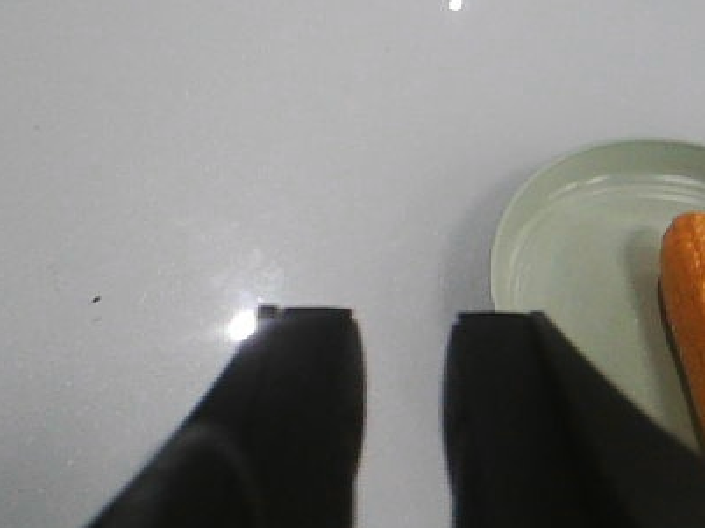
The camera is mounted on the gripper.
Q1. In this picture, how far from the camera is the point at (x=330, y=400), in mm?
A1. approx. 94 mm

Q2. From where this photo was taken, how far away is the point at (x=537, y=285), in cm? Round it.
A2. approx. 38 cm

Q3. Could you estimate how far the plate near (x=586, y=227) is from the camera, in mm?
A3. approx. 402 mm

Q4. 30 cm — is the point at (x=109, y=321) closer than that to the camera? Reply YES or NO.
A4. NO

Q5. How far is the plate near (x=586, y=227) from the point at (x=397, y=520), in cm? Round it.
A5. approx. 16 cm

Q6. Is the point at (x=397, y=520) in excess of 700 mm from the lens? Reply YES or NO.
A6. NO

